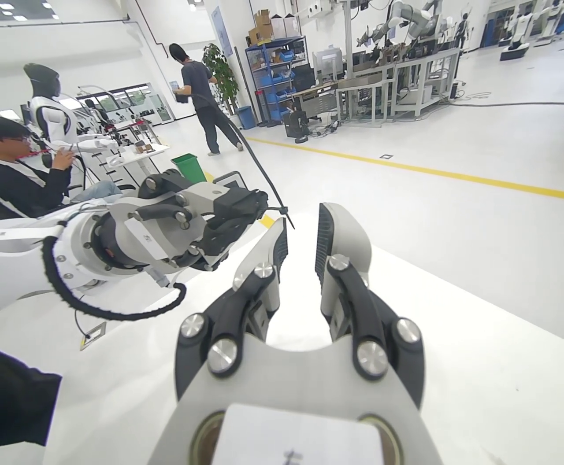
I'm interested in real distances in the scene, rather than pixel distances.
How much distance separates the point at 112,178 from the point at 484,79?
22.504 ft

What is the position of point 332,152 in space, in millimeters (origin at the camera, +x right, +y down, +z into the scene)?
(483, -944, 2836)

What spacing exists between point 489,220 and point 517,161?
0.957 m

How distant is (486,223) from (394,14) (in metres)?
2.969

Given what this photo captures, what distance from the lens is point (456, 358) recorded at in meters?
0.265

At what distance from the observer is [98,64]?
4617 millimetres

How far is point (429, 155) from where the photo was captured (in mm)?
2149

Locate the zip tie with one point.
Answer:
(284, 210)

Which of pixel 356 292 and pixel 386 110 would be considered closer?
pixel 356 292

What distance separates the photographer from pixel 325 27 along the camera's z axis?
174.12 inches

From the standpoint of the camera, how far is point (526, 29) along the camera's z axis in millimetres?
4237

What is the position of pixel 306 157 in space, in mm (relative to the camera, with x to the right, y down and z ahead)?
(114, -864, 2852)

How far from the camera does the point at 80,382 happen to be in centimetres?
33.0

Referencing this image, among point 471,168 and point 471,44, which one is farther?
point 471,44

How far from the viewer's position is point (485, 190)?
151.3cm

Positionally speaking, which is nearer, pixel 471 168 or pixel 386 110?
pixel 471 168

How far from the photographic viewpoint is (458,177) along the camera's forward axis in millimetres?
1719

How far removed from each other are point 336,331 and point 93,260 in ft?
0.725
